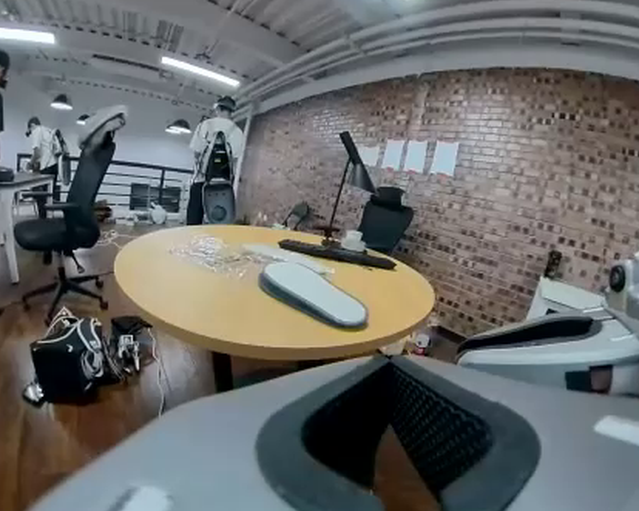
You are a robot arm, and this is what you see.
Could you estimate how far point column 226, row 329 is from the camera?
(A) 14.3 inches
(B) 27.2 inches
A
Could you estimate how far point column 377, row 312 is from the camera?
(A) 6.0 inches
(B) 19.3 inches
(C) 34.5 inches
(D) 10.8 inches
B
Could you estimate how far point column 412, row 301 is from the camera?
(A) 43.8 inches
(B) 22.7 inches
B
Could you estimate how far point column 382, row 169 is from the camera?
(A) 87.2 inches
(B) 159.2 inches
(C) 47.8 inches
A
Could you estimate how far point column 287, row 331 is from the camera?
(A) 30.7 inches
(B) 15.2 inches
B
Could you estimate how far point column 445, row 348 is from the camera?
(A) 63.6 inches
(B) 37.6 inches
A
